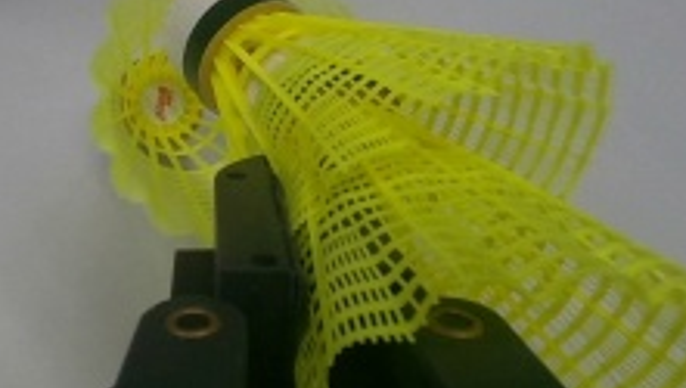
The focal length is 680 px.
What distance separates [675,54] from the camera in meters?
0.272

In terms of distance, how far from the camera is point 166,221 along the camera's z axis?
0.176 metres

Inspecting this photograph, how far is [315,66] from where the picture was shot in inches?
5.38

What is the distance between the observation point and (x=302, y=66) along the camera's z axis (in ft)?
0.451

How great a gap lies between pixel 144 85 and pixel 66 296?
59 millimetres

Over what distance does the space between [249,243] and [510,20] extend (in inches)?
8.46

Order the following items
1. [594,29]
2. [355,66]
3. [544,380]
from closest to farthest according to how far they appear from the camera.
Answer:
[544,380]
[355,66]
[594,29]

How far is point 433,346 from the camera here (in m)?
0.073

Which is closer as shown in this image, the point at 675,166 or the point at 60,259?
the point at 60,259

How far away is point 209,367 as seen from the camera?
65 mm

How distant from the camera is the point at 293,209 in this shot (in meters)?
0.096

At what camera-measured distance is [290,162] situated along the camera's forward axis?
0.109 metres

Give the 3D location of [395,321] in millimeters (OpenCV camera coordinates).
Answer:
(6, 14, 78)

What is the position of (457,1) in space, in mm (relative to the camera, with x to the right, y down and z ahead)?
(44, -76, 274)

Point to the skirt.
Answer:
(439,172)

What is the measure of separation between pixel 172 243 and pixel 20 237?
0.136ft

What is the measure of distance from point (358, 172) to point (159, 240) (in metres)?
0.095

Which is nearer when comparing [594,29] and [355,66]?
[355,66]
